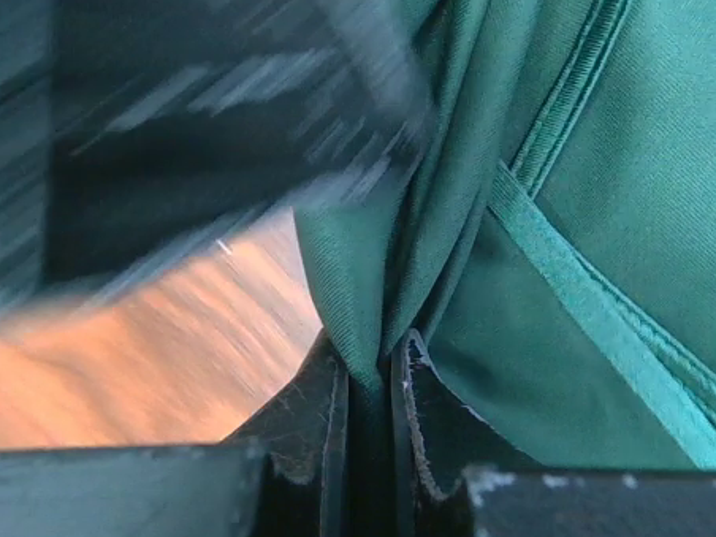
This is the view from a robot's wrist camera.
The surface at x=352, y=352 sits 4.7 inches from the camera.
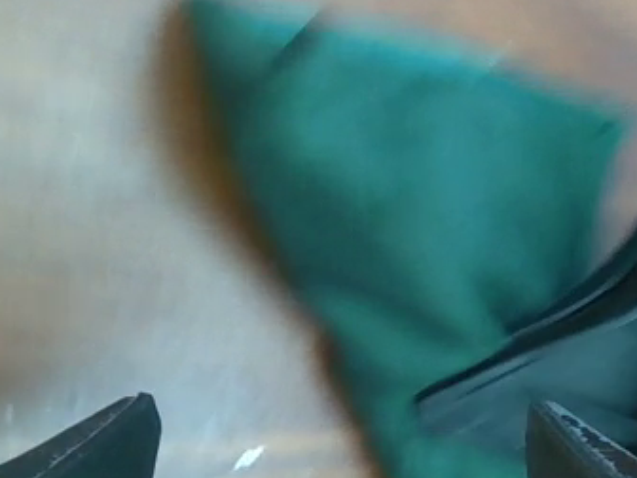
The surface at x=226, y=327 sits 9.1 inches from the camera.
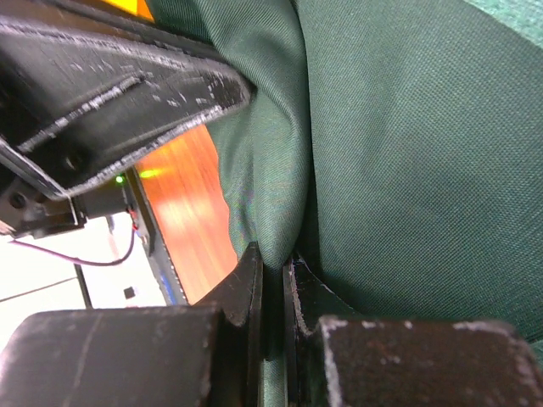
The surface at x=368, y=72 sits 3.4 inches from the camera.
